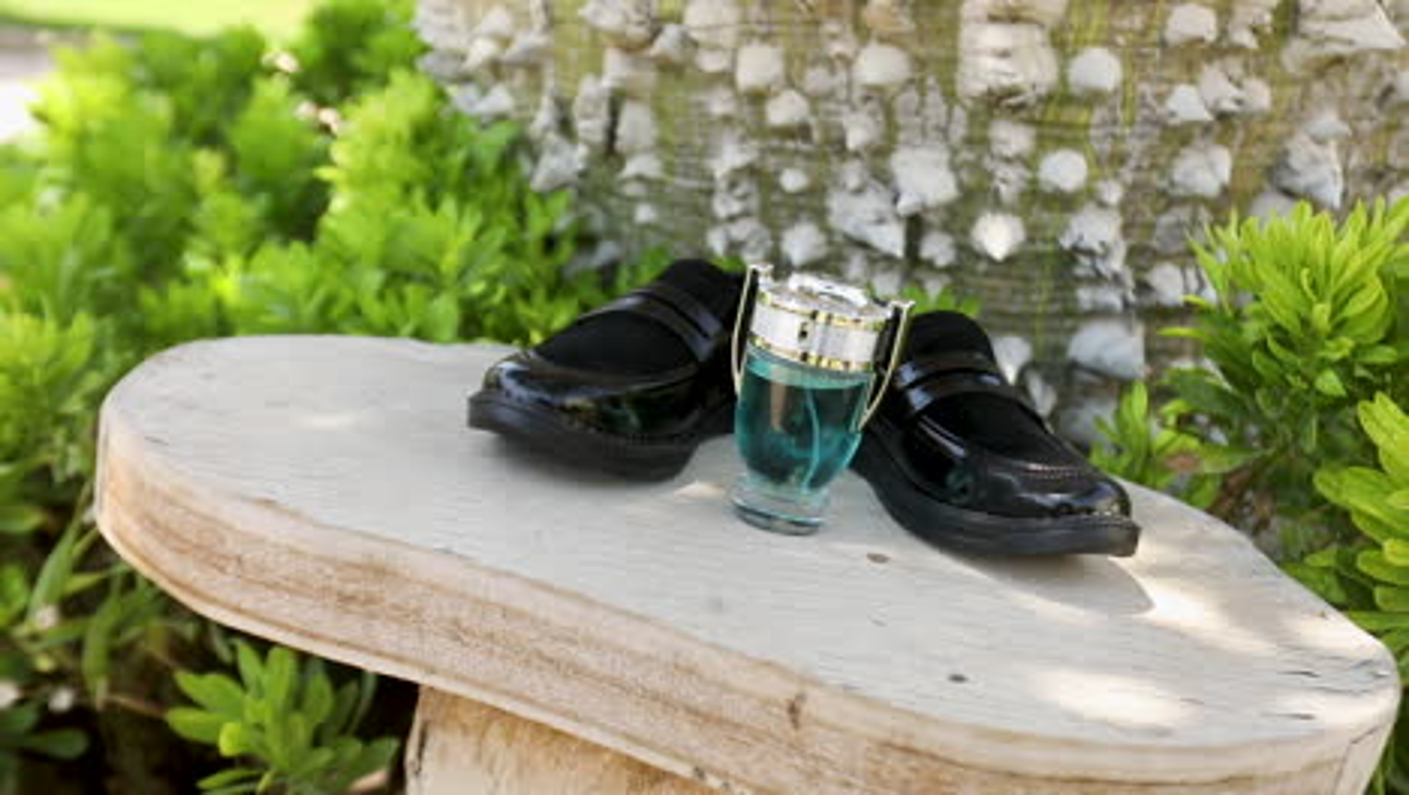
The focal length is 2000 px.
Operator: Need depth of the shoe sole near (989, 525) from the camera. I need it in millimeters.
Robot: 914 millimeters
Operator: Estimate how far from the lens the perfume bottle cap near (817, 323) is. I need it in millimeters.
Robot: 882 millimeters
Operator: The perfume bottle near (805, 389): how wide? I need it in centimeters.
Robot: 6.5 centimeters
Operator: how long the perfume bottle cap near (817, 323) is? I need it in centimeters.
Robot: 5.8 centimeters
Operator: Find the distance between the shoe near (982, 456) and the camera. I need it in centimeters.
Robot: 92.8 centimeters
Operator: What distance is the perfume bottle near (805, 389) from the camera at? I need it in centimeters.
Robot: 89.7 centimeters
